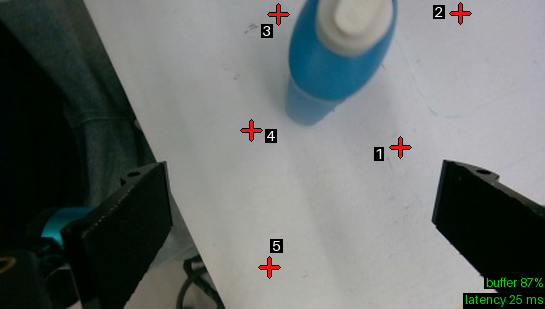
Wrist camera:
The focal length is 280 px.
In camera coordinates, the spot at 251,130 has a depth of 31 cm.
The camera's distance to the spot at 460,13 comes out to 31 cm.
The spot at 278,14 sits 31 cm from the camera.
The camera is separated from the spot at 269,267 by 32 cm.
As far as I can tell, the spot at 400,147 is 31 cm from the camera.
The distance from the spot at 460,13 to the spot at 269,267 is 35 cm.
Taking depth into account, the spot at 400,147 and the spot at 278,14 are 20 cm apart.
